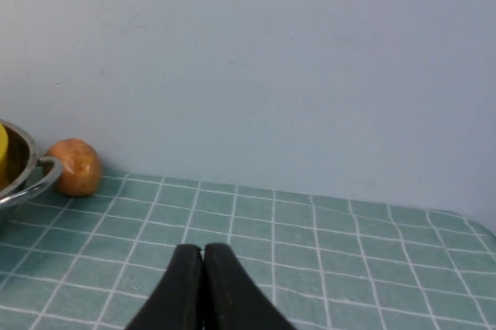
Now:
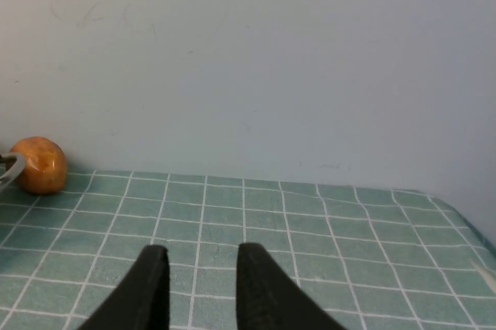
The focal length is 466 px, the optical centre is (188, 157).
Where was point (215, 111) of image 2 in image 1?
[248, 122]
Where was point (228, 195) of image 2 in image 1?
[258, 207]
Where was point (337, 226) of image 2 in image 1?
[369, 246]
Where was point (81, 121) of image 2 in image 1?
[115, 126]
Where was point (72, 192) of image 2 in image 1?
[104, 196]
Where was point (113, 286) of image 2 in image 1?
[140, 294]
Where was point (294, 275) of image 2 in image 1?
[322, 295]
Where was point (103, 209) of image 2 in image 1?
[133, 215]
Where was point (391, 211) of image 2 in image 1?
[425, 232]
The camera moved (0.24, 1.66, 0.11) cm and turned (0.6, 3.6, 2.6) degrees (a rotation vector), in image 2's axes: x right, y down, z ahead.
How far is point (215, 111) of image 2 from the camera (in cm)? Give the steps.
Same point in image 1: (248, 122)
Lens distortion: small
Corrected for the turn = (248, 122) rotated by (-0.6, -3.6, -2.6) degrees = (217, 125)
Disparity in y = 125 - 111 = 14 px
Pixels from centre = 125 - 157 = -32 px
Depth = (focal length * move down - pixels from centre * move ahead) / disparity = (466 * 1.66 - (-32) * 0.11) / 14 = (773.56 - (-3.52)) / 14 = 777.08 / 14 = 55.5 cm
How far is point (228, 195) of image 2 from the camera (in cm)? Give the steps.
Same point in image 1: (258, 207)
Lens distortion: small
Corrected for the turn = (258, 207) rotated by (-0.6, -3.6, -2.6) degrees = (231, 209)
Disparity in y = 209 - 195 = 14 px
Pixels from centre = 209 - 157 = 52 px
Depth = (focal length * move down - pixels from centre * move ahead) / disparity = (466 * 1.66 - 52 * 0.11) / 14 = (773.56 - 5.72) / 14 = 767.84 / 14 = 54.8 cm
